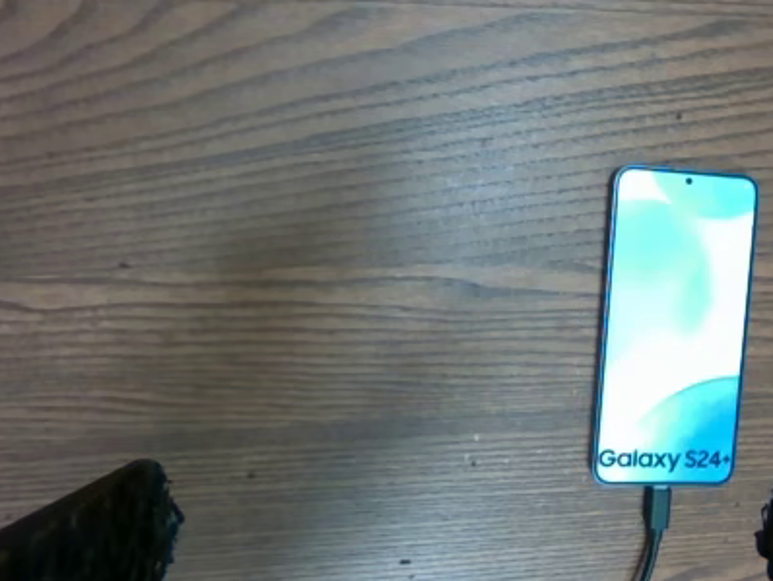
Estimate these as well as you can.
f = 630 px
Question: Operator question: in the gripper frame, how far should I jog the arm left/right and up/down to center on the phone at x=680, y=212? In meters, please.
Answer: right 0.098 m, down 0.036 m

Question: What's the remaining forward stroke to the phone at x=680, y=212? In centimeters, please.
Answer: 22.0 cm

